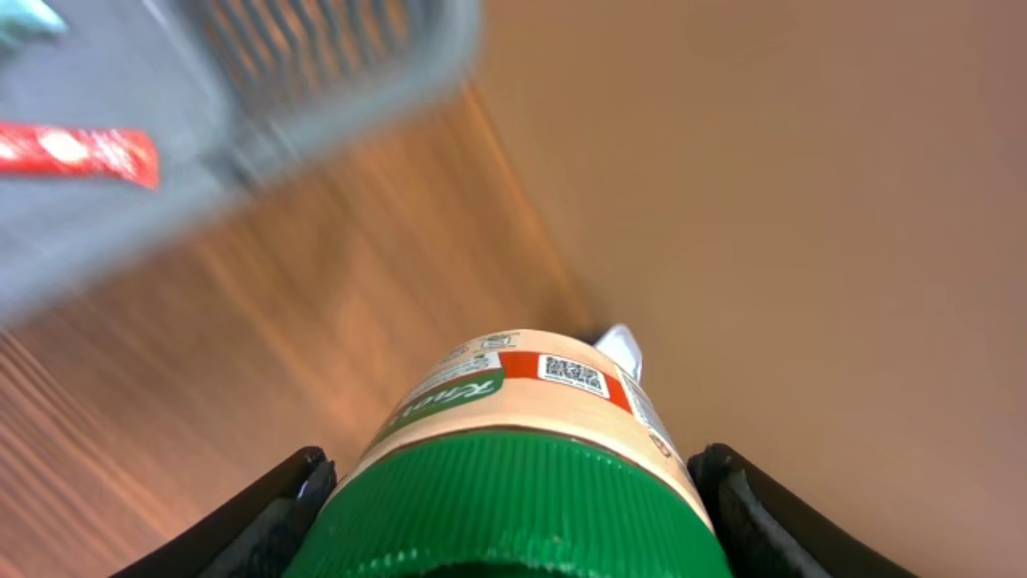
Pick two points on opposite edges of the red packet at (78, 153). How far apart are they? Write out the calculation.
Actual size ≈ 3.0 cm
Edges: (78, 175), (80, 130)
Size in the image = sqrt((80 - 78)^2 + (175 - 130)^2) = 45 px
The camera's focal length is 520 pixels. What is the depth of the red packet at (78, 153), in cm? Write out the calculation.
Distance from the camera = focal length * actual size / size in the image = 520 * 3.0 / 45 = 34.7 cm
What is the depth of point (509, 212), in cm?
68.8
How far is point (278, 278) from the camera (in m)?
0.47
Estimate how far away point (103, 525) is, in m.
0.37
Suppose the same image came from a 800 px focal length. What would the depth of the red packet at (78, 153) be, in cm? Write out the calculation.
Distance from the camera = focal length * actual size / size in the image = 800 * 3.0 / 45 = 53.3 cm
